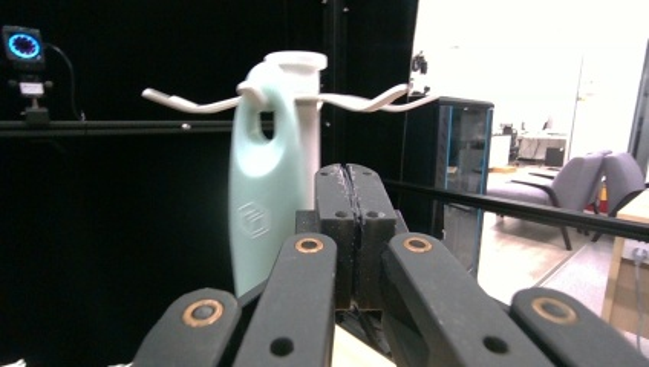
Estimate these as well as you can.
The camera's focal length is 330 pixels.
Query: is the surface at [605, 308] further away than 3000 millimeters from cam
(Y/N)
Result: N
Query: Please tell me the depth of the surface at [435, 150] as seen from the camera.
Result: 1377 millimeters
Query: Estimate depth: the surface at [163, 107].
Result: 1038 millimeters
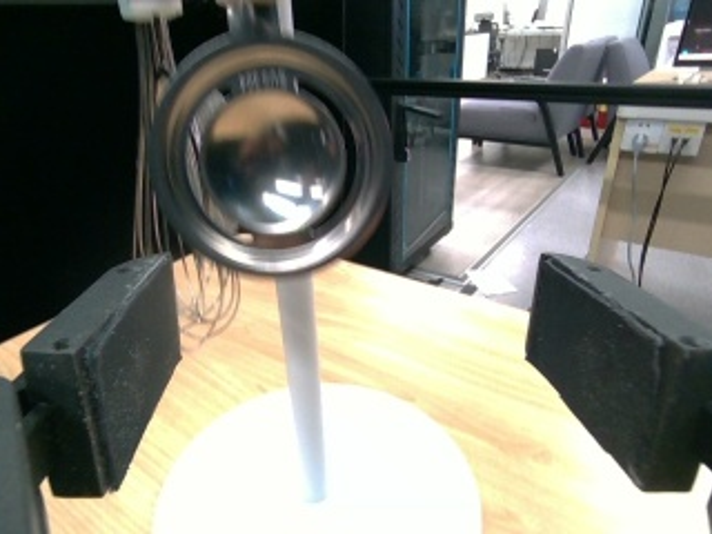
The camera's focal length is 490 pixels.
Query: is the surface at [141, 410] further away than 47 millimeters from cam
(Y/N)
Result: Y
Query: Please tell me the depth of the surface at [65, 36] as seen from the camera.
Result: 1026 millimeters
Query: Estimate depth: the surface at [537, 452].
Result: 361 millimeters
